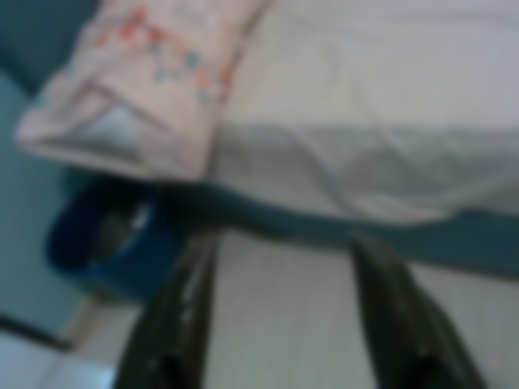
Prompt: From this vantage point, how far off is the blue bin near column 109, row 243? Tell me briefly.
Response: Somewhere near 0.940 m.

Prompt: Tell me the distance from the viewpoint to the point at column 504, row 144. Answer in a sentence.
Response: Its depth is about 0.447 m.

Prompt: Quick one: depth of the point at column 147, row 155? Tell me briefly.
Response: 0.653 m, roughly.

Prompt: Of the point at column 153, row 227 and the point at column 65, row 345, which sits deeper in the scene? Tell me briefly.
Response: The point at column 65, row 345, by depth.

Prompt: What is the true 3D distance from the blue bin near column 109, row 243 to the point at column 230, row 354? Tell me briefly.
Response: Somewhere around 0.426 m.

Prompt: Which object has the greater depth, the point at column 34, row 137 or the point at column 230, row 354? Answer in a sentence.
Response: The point at column 230, row 354 sits farther back.

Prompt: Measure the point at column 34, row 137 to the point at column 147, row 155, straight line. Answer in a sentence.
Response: I get 0.231 m.

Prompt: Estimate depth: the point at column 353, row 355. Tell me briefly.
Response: Close to 0.735 m.

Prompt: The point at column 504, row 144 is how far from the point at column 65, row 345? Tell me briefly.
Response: Best guess: 1.109 m.

